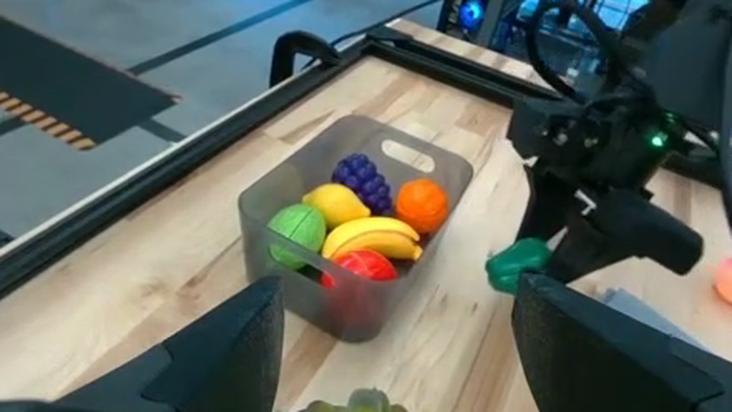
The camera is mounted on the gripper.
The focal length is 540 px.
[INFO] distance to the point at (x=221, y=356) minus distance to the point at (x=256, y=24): -115 inches
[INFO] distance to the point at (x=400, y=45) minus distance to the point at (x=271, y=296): 31 inches
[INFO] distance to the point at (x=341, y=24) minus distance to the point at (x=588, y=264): 111 inches
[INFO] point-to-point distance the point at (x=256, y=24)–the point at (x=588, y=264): 115 inches
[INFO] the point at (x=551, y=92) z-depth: 32 inches
